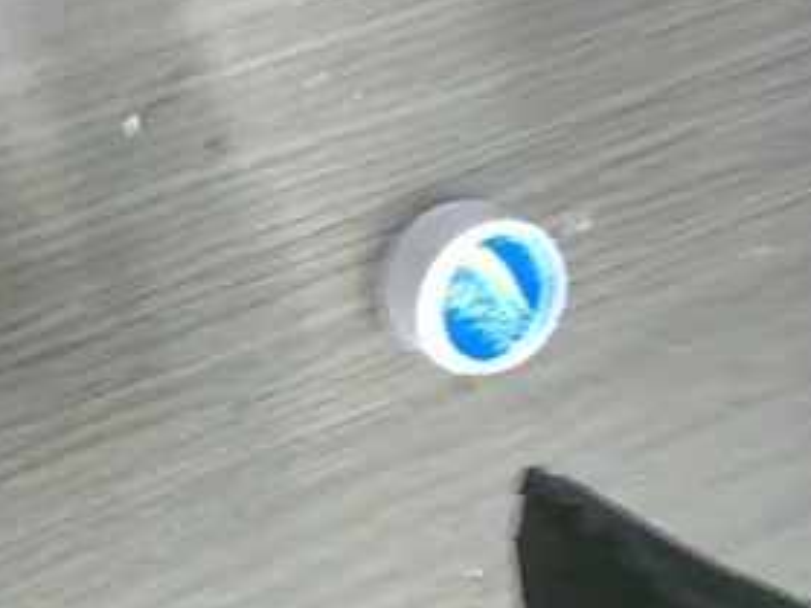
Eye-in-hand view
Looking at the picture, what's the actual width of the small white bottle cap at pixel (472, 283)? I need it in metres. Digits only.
0.033
